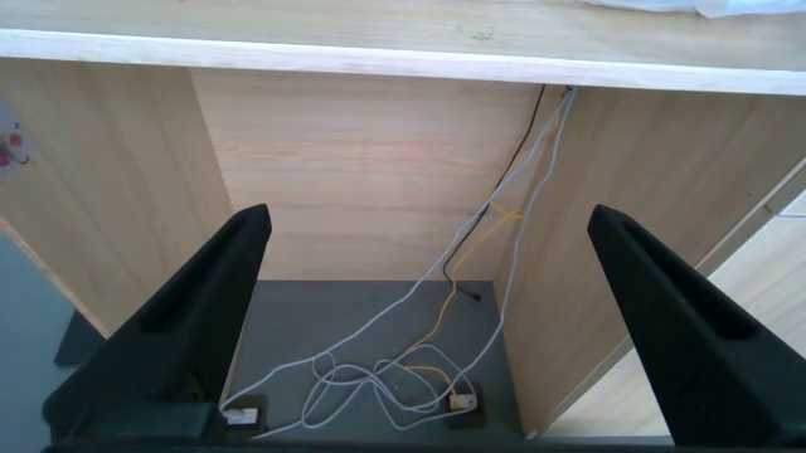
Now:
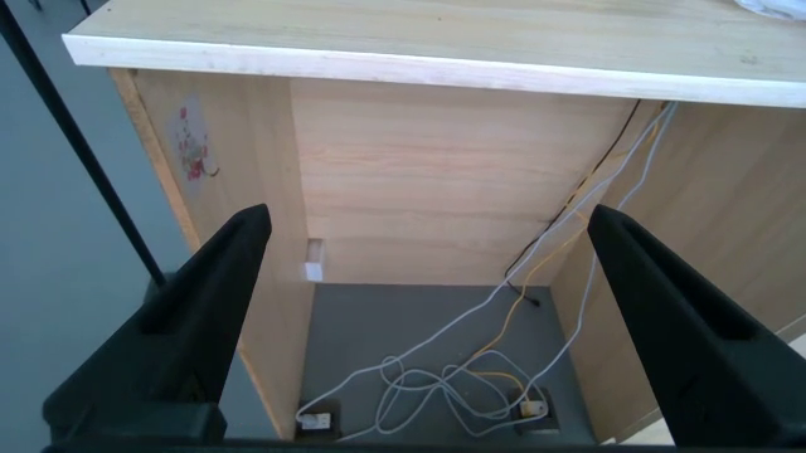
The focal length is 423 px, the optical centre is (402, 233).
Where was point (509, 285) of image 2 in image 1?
[447, 279]
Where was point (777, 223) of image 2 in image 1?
[646, 207]
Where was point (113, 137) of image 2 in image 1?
hidden
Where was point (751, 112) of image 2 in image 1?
[627, 99]
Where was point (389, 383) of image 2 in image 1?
[319, 377]
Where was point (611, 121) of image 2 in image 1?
[519, 111]
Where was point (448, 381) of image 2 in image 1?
[379, 376]
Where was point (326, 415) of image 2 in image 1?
[253, 410]
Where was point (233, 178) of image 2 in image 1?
[77, 165]
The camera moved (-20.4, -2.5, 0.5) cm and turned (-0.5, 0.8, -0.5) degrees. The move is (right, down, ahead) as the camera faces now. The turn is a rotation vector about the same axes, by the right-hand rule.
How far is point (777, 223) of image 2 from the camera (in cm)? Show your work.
In image 1: (646, 207)
Lens distortion: small
Without the rotation = (646, 207) rotated by (0.5, -0.8, 0.5) degrees = (639, 206)
Parallax in x = 639 - 777 = -138 px
Pixels from centre = 639 - 402 = 237 px
Depth = (focal length * move right - pixels from centre * move ahead) / parallax = (423 * (-20.4) - 237 * 0.5) / (-138) = (-8629.2 - 118.5) / (-138) = -8747.7 / (-138) = 63.4 cm
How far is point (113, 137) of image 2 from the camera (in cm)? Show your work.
In image 1: hidden, so can't triangulate
Depth by eye: about 143.3 cm
